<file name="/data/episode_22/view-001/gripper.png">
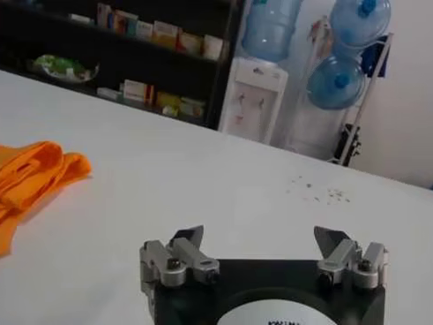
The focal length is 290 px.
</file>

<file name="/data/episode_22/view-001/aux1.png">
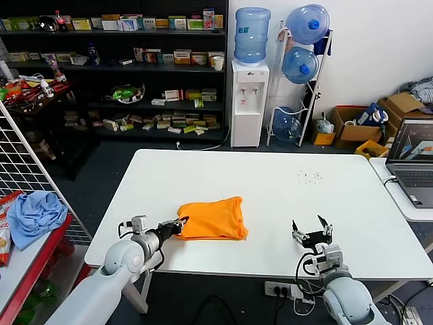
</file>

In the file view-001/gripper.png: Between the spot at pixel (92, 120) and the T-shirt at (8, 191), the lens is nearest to the T-shirt at (8, 191).
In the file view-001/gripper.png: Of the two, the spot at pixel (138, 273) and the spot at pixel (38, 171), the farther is the spot at pixel (38, 171).
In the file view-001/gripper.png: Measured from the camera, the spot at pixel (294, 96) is 181.4 centimeters away.
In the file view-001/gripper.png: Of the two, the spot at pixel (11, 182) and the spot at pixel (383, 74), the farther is the spot at pixel (383, 74).
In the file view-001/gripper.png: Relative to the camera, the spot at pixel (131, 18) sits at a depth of 180.1 centimeters.
